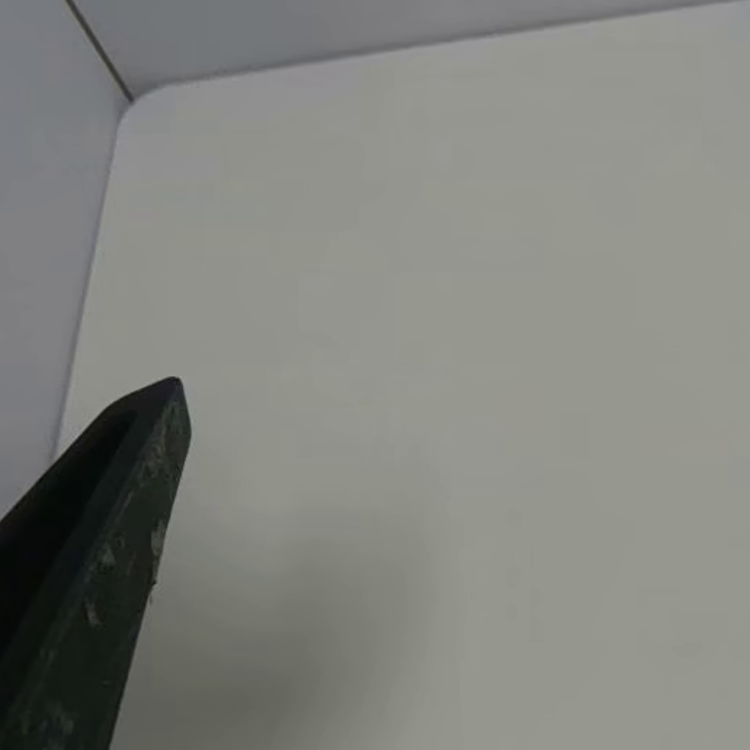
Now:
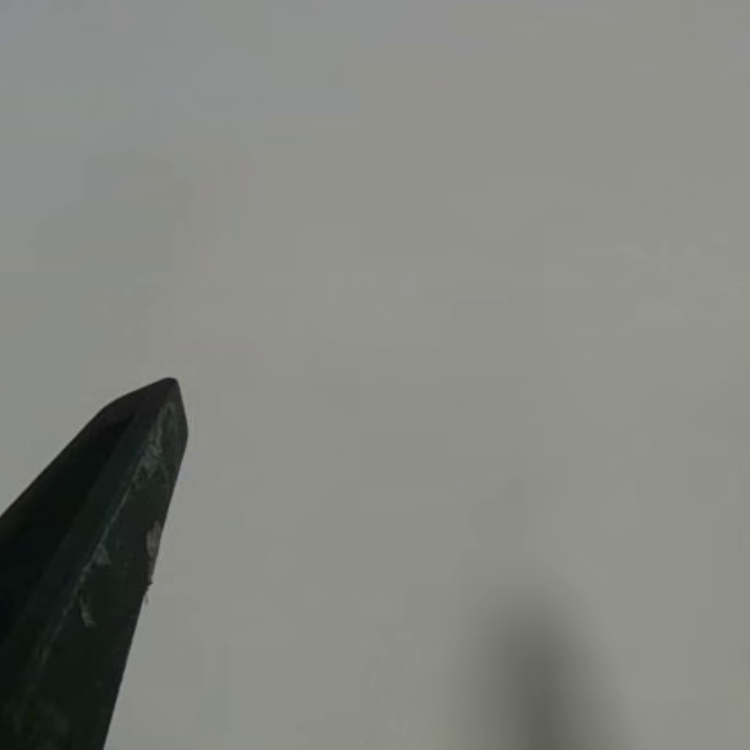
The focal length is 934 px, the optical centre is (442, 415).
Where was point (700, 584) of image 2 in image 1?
out of view
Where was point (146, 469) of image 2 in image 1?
on the gripper
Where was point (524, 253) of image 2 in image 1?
[654, 697]
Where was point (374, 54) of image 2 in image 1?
[482, 369]
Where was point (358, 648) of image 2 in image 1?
out of view
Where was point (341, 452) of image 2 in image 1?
out of view
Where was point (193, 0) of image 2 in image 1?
[292, 281]
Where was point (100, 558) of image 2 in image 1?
on the gripper
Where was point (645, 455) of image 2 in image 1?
out of view
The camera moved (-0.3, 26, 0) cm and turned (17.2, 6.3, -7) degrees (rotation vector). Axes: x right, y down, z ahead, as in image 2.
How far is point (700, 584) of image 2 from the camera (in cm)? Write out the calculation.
Same point in image 1: out of view, so can't triangulate
Depth by eye: about 21.3 cm
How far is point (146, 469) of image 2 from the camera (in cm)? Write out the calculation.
Same point in image 1: it moves with the camera, so can't triangulate
Depth by eye: about 10.7 cm
